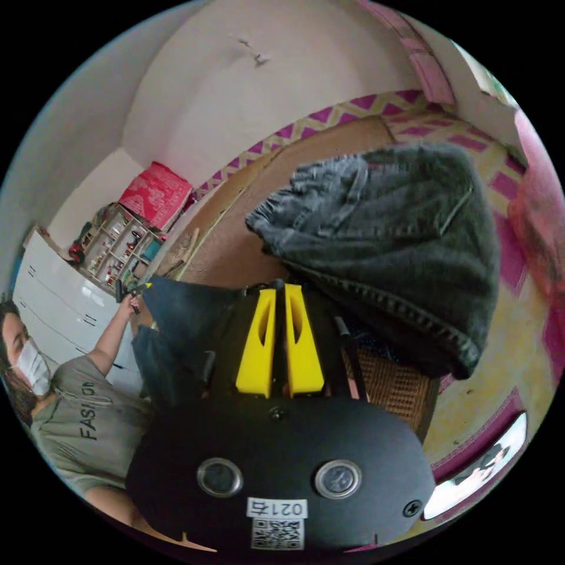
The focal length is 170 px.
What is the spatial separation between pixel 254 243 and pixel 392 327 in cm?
47.3

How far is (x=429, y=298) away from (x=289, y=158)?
1.183 metres

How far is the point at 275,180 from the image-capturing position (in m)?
0.777

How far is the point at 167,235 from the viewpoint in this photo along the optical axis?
2.233m

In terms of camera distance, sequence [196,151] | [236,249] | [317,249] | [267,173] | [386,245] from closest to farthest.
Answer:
[386,245]
[317,249]
[236,249]
[267,173]
[196,151]

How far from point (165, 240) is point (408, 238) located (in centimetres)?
298.6

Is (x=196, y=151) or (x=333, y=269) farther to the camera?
(x=196, y=151)

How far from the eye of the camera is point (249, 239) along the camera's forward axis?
56.7 centimetres

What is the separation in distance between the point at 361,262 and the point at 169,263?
109.5 centimetres

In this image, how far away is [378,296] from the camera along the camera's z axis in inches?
5.96

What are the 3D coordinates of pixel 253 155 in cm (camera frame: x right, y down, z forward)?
(-32.2, -148.3, 152.2)

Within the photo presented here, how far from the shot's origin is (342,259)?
188 mm

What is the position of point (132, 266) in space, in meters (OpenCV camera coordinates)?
(-2.465, -0.341, 2.080)

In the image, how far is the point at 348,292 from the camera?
0.188m

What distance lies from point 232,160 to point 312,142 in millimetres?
1247

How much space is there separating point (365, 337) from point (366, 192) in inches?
8.31

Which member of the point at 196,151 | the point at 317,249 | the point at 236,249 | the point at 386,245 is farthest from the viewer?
the point at 196,151

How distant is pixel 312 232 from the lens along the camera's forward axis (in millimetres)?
229

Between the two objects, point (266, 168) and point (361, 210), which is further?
point (266, 168)

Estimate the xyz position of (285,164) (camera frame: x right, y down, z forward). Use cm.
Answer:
(1.6, -76.3, 87.5)

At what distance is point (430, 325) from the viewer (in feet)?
0.336

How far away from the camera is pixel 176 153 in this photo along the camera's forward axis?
64.63 inches

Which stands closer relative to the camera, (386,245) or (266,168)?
(386,245)
